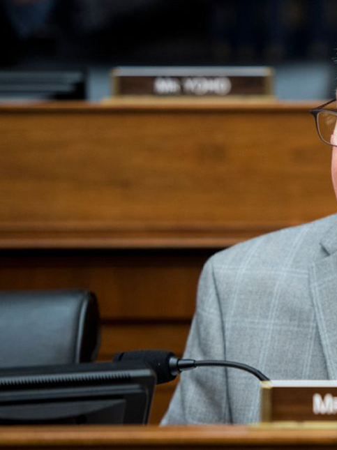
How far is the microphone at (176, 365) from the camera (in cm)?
446.4
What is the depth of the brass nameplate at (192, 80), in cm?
518.4
